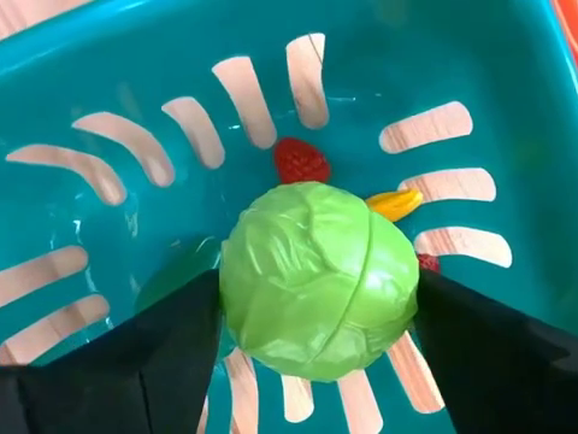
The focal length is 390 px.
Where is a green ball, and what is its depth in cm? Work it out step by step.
Pixel: (320, 263)
Opposite edges: (233, 231), (400, 336)
Apparent span = √((400 - 233)² + (336 - 231)²) = 197 px
Actual span ≈ 4.7 cm
Depth = focal length × actual span / apparent span = 390 × 4.7 / 197 = 9.3 cm
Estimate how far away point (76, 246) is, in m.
0.194
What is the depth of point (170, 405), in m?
0.069
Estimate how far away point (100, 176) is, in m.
0.184
